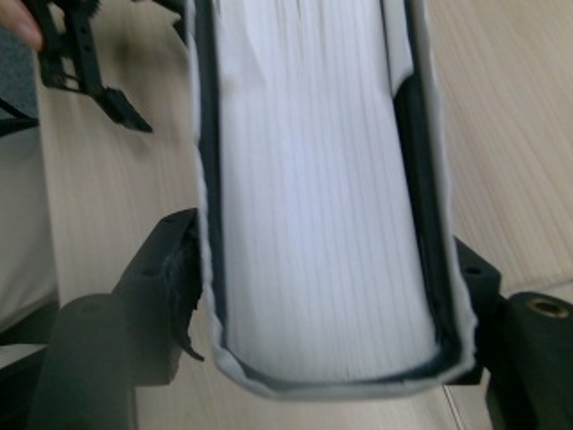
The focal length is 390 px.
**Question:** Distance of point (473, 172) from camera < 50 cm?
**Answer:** Yes

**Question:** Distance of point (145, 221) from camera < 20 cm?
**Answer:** No

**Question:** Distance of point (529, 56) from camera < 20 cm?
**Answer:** No

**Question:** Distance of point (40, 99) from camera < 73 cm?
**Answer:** Yes

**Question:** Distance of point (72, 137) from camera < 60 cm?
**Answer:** Yes

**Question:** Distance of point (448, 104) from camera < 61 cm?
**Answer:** Yes

